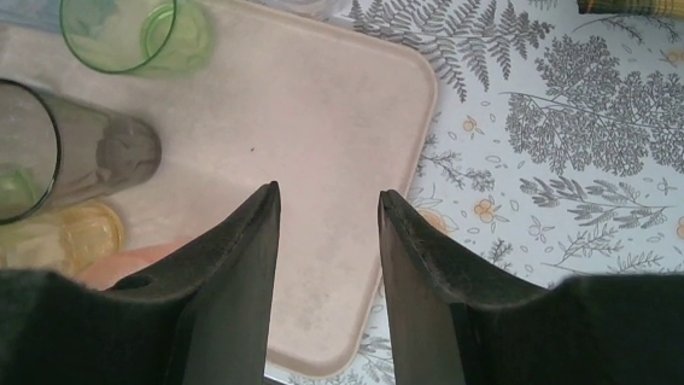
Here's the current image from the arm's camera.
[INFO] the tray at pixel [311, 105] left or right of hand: Left
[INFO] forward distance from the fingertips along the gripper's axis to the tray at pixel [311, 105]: 0.184 m
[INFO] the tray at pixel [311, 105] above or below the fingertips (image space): Above
